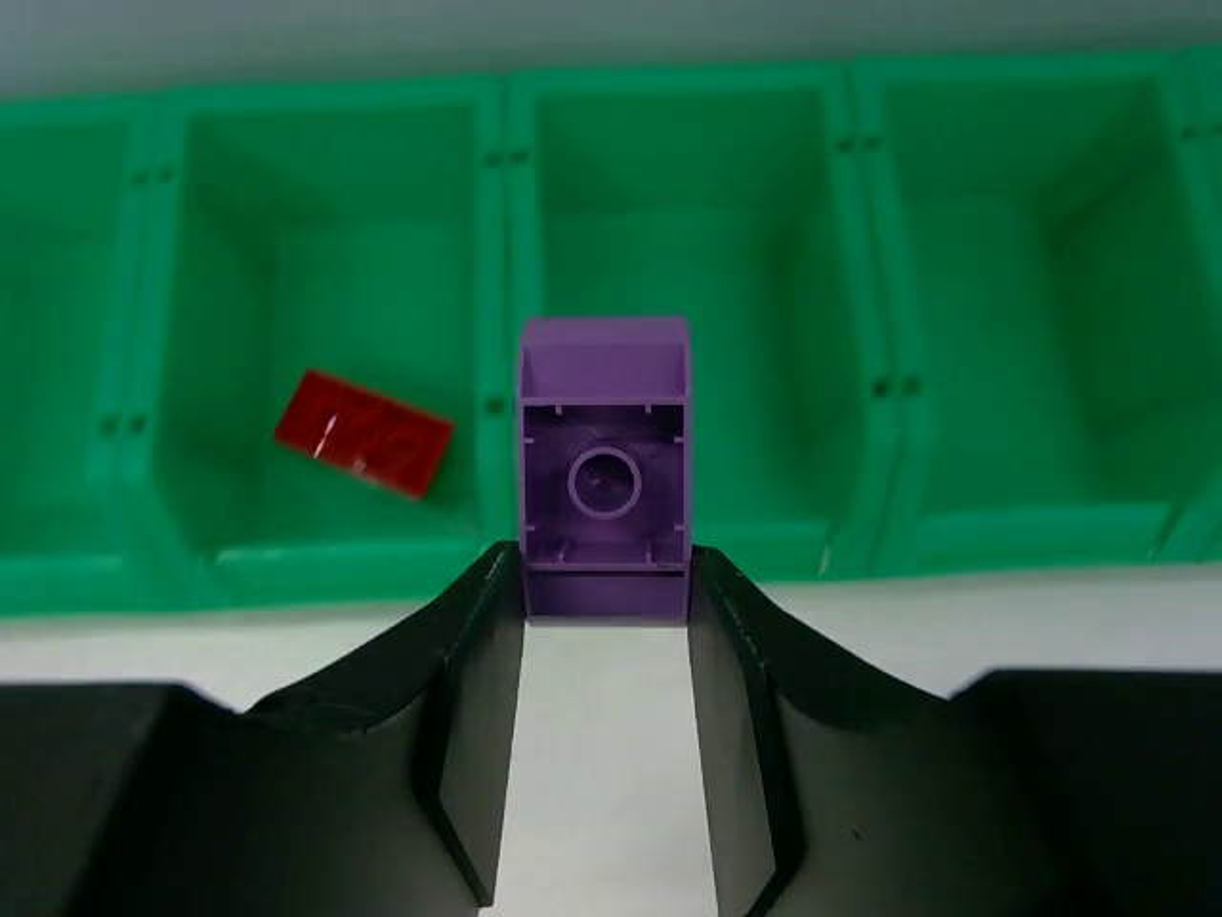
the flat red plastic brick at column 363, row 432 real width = 32 millimetres
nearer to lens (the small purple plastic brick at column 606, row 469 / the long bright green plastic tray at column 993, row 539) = The small purple plastic brick
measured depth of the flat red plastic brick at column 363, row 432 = 285 millimetres
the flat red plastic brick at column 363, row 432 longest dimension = 62 millimetres
